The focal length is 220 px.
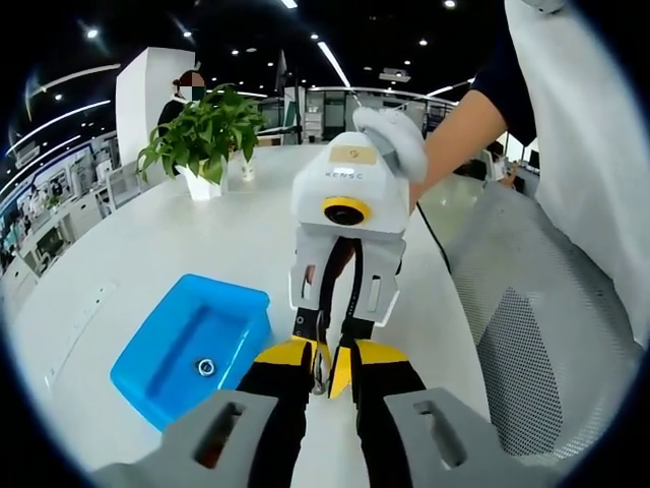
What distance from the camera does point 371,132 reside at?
118mm

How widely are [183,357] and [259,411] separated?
204 mm

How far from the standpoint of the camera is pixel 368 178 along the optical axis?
0.340ft

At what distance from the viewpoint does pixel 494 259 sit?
248 mm

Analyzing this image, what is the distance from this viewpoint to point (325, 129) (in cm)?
520.6

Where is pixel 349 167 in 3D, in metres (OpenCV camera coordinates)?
(0.010, -0.039, 0.104)

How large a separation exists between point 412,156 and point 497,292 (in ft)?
0.801

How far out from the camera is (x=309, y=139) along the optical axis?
5.321 metres

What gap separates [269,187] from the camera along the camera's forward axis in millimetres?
644

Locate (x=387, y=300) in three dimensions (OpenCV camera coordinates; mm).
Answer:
(41, 39, 145)

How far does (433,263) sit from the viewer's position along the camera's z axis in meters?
0.325

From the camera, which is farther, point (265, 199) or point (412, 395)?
point (265, 199)

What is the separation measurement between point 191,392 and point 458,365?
0.277 meters

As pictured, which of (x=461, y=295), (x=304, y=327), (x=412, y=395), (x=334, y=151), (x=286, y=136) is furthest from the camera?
(x=286, y=136)

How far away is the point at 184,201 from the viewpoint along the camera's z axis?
581mm

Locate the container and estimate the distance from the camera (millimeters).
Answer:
(168,337), 175 millimeters

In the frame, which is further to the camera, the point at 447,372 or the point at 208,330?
the point at 208,330

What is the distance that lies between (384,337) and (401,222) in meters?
0.145
